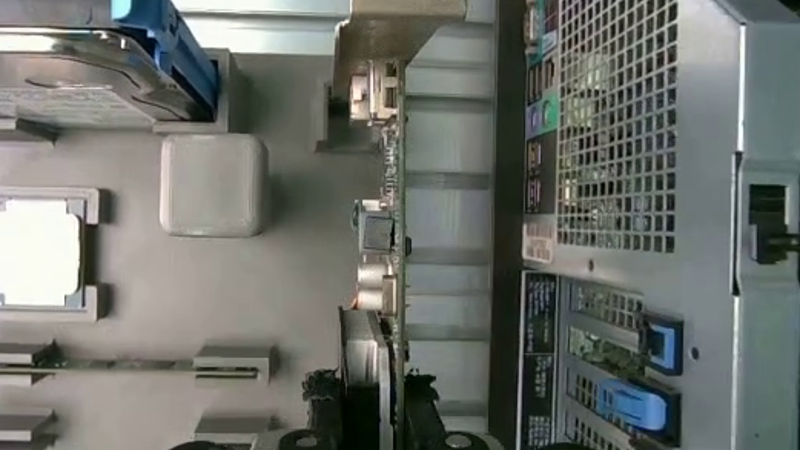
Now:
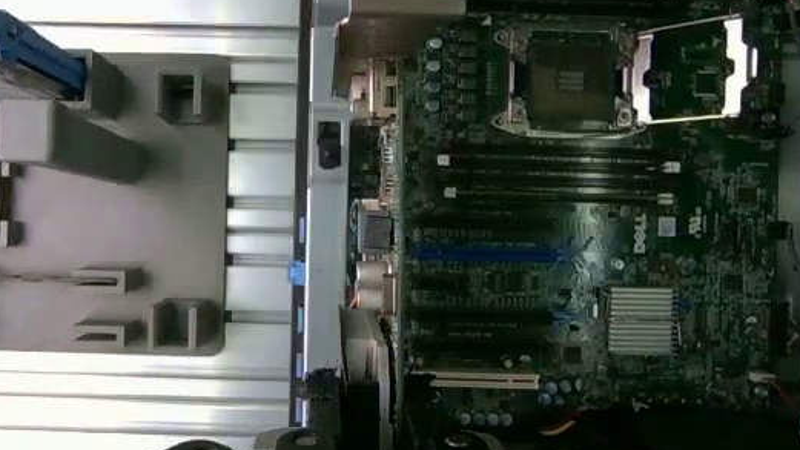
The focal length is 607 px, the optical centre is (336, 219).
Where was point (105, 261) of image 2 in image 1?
[225, 339]
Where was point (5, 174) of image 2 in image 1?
[92, 220]
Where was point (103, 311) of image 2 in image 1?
[223, 406]
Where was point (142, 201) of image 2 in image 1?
[278, 257]
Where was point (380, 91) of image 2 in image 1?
moved
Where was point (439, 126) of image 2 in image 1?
hidden
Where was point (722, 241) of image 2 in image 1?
out of view
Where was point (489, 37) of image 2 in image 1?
hidden
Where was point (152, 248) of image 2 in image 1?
[293, 320]
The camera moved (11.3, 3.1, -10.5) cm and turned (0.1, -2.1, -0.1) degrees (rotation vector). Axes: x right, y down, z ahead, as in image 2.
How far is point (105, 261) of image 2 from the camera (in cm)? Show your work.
Same point in image 1: (225, 339)
Lens distortion: small
With the camera's turn undone = (225, 339) rotated by (-0.1, 2.1, 0.1) degrees = (248, 339)
Shift in x = 248 - 105 = 143 px
Pixels from centre = 248 - 336 = -88 px
Depth = (focal length × move right - pixels from centre × move ahead) / shift = (607 × 11.3 - (-88) × (-10.5)) / 143 = (6859.1 - 924) / 143 = 5935.1 / 143 = 41.5 cm
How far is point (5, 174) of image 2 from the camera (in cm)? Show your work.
Same point in image 1: (92, 220)
Lens distortion: small
With the camera's turn undone = (92, 220) rotated by (-0.1, 2.1, 0.1) degrees = (117, 221)
Shift in x = 117 - 5 = 112 px
Pixels from centre = 117 - 336 = -219 px
Depth = (focal length × move right - pixels from centre × move ahead) / shift = (607 × 11.3 - (-219) × (-10.5)) / 112 = (6859.1 - 2299.5) / 112 = 4559.6 / 112 = 40.7 cm
